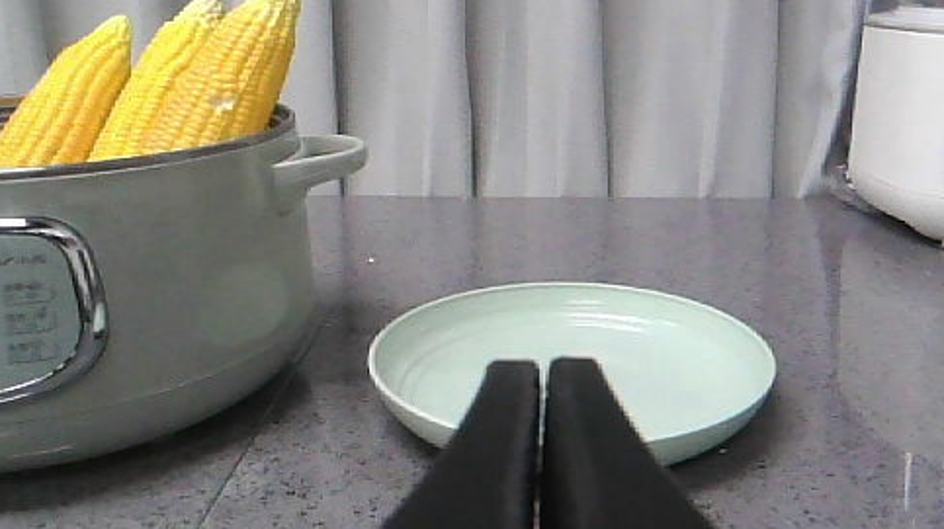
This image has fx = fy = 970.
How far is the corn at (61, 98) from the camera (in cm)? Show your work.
Physical size: about 4.1 cm
Endpoints: (38, 82), (101, 126)
Size in the image = sqrt((101 - 38)^2 + (126 - 82)^2) = 77 px
Depth = focal length * physical size / size in the image = 970 * 4.1 / 77 = 51.6 cm
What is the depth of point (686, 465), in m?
0.430
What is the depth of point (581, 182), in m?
0.930
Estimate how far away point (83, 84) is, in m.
0.540
